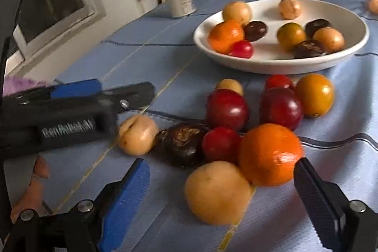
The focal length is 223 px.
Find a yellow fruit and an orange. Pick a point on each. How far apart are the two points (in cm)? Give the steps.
Yellow fruit: at (218, 191), depth ~ 13.2 cm
Orange: at (271, 153), depth ~ 13.5 cm
Offset across the image ~ 4.1 cm
Depth offset = 13.5 - 13.2 = 0.3 cm
Distance = sqrt(offset across the image**2 + depth offset**2) = sqrt(4.1**2 + 0.3**2) = 4.1 cm
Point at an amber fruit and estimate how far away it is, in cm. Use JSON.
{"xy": [315, 94], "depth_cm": 17.9}
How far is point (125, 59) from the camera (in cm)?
39.4
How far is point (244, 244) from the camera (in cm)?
12.3
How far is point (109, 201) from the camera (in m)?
0.075
